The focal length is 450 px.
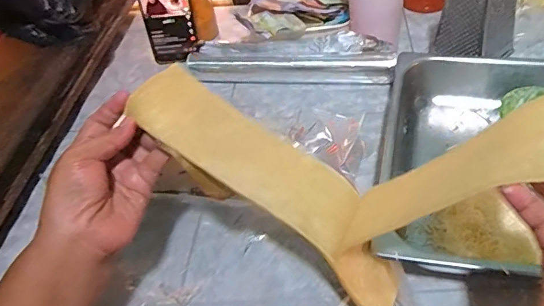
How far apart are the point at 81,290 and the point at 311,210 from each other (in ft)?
0.594

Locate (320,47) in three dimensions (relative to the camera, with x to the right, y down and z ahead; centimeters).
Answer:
(7.4, -15.6, 66.5)

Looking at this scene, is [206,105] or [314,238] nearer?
[314,238]

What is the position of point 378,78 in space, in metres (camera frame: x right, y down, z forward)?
(0.154, -0.107, 0.631)

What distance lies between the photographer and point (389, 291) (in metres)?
0.386

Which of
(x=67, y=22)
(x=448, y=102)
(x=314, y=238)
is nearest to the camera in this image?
(x=314, y=238)

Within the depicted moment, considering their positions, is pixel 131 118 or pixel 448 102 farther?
pixel 448 102

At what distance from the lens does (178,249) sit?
48.9 cm

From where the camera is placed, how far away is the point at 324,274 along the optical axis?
0.438m

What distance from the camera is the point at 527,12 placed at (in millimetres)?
704

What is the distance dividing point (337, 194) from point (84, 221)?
19.3cm

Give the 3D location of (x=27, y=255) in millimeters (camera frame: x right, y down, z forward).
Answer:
(-174, 74, 350)

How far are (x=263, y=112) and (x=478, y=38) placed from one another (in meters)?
0.310

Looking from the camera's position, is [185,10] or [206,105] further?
[185,10]

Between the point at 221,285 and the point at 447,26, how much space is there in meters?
0.449

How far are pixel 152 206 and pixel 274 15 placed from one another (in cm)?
36.3

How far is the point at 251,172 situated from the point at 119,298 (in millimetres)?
196

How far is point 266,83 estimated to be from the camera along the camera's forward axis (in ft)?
2.236

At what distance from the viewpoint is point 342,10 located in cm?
70.4

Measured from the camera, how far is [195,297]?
44.7cm

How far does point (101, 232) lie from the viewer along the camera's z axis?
35.7 centimetres

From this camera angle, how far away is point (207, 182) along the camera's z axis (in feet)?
1.239

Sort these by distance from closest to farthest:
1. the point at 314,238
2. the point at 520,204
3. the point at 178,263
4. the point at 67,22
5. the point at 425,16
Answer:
the point at 520,204
the point at 314,238
the point at 178,263
the point at 67,22
the point at 425,16
